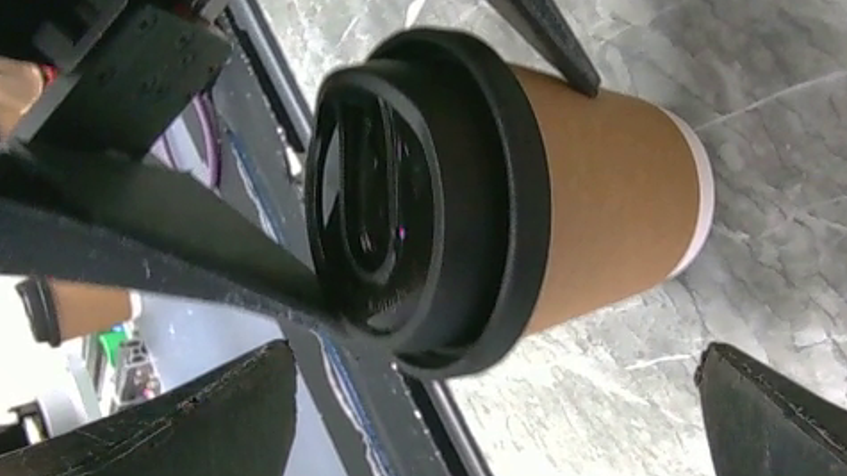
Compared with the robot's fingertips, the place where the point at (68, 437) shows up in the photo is lower.
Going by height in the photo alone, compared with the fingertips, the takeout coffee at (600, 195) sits higher.
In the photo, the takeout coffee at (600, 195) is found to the right of the gripper.
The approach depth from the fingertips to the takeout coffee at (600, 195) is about 0.040m.
